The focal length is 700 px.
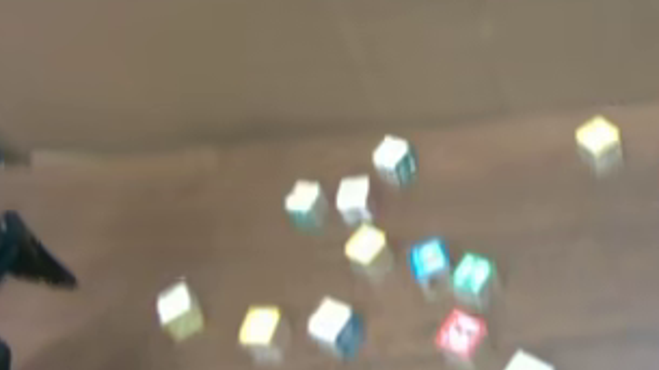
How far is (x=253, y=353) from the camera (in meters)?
0.655

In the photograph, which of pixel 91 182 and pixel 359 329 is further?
pixel 91 182

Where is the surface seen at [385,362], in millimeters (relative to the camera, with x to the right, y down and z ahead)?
(48, 144, 591)

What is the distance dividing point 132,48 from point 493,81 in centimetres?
42.5

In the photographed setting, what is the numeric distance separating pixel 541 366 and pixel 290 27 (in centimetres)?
42.0

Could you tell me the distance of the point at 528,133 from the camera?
697mm

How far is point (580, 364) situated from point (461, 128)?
29.6 centimetres

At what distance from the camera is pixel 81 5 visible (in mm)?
805

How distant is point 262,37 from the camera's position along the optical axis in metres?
0.755

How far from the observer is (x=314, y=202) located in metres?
0.714

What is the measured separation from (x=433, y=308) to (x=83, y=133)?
2.005 ft

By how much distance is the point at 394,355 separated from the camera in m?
0.592

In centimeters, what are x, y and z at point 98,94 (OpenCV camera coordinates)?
(-29.8, -12.0, 92.5)

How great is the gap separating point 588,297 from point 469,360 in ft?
0.354

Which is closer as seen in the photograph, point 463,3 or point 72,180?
point 463,3

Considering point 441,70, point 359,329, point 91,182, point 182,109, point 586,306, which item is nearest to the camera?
point 586,306

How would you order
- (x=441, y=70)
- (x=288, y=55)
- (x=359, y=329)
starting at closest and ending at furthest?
(x=359, y=329) → (x=441, y=70) → (x=288, y=55)

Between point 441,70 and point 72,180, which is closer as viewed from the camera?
point 441,70

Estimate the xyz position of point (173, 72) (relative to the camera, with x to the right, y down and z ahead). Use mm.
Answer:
(-184, -136, 845)

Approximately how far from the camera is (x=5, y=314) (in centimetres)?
84.1

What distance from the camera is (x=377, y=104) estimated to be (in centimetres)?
78.3

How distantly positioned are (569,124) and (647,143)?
8.0cm

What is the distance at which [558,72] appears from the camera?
2.207 feet
